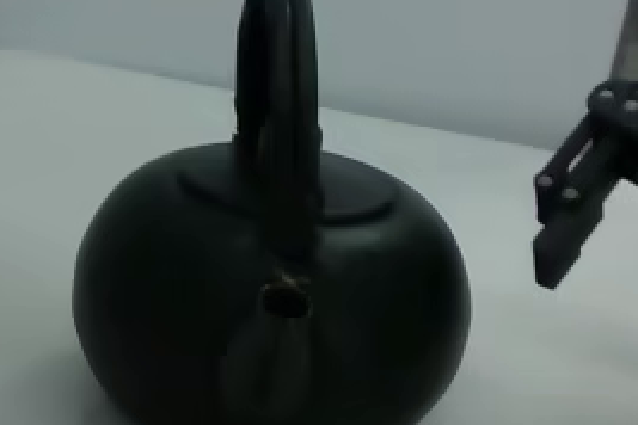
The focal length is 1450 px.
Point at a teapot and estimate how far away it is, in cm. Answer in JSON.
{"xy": [271, 294], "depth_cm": 42.8}
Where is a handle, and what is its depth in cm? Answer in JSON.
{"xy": [275, 48], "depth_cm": 42.4}
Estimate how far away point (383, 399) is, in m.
0.447
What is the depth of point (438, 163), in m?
0.805
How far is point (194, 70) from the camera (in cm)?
90.7
